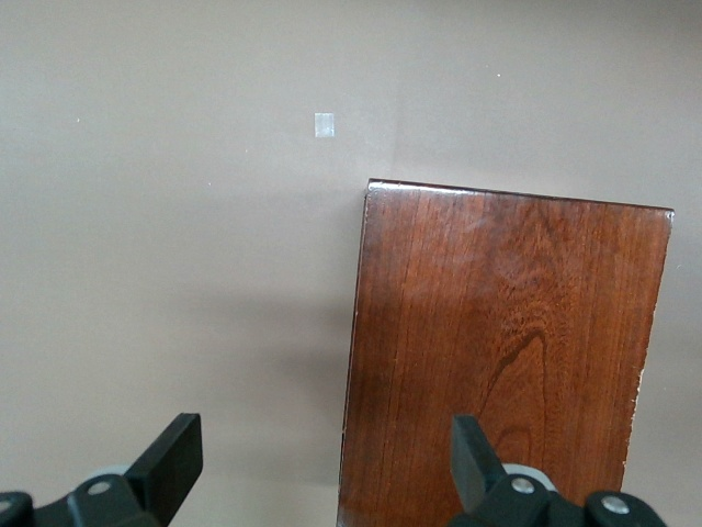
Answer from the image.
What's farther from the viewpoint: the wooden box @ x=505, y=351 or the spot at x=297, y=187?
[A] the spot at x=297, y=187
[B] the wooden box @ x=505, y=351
[A]
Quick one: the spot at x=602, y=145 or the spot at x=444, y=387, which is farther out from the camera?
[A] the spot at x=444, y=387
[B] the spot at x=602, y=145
[B]
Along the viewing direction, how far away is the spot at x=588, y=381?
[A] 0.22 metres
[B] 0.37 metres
[B]
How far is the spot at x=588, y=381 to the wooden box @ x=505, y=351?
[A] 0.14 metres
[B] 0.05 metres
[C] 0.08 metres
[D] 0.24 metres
[C]
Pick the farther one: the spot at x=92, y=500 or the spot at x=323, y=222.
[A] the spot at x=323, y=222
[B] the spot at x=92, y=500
[A]
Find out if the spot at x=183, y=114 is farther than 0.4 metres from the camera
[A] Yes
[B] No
[A]
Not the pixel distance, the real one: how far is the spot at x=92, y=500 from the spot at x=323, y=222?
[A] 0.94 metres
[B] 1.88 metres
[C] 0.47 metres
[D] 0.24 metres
[C]
